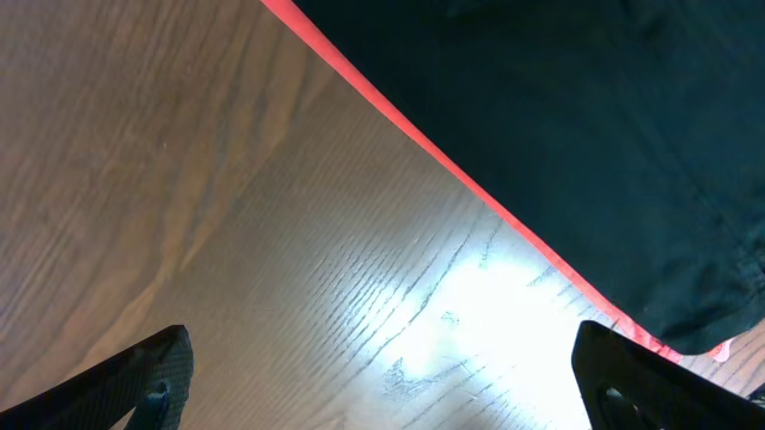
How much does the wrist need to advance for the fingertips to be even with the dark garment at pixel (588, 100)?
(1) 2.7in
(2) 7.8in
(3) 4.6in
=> 2
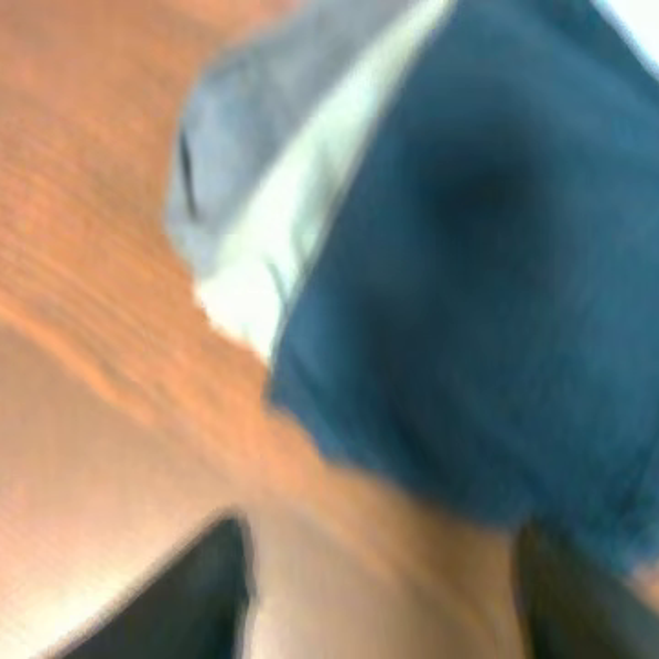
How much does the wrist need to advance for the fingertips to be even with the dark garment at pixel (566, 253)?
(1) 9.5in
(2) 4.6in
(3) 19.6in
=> 1
